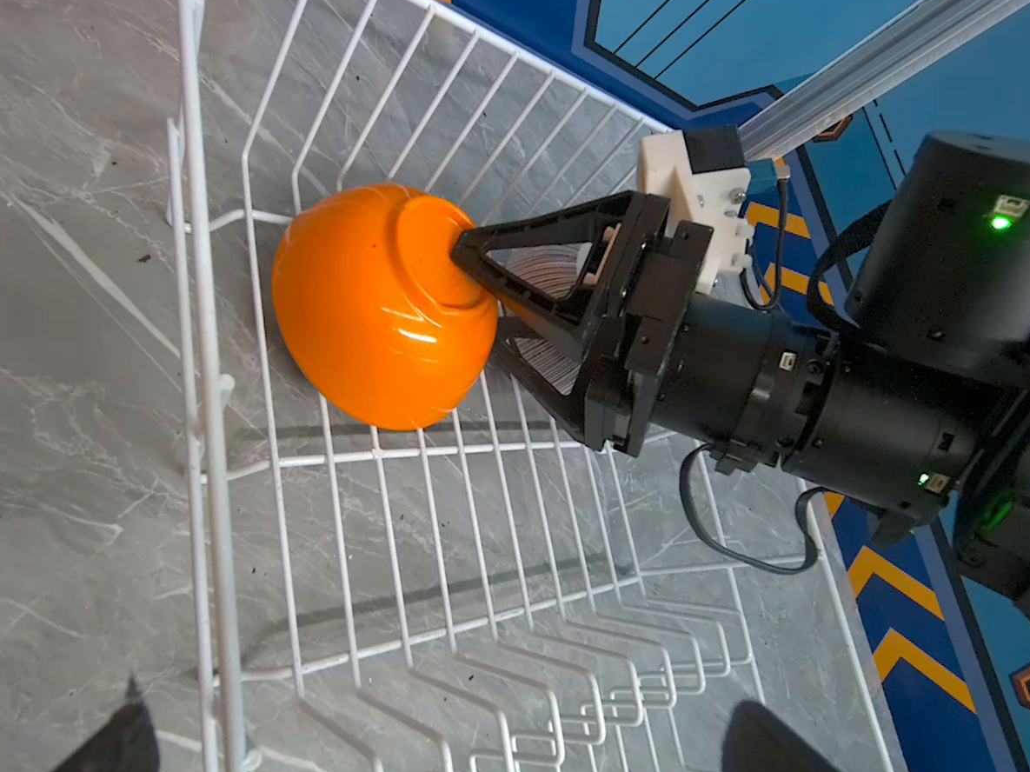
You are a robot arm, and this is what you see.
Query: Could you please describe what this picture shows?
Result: A black robotic arm with a pointed gripper is at an orange bowl in a white wire rack on a grey marbled surface.
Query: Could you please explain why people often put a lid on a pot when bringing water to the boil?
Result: A lid traps heat and steam, so the water boils sooner and less energy is used.
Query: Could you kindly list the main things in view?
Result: Orange bowl, white wire rack, black robotic arm, cables
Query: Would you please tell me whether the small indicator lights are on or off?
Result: On, glowing green
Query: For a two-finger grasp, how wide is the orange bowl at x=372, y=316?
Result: Around 87mm.
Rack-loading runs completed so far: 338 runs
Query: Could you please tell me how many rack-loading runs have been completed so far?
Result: So far, 338 runs have been completed.
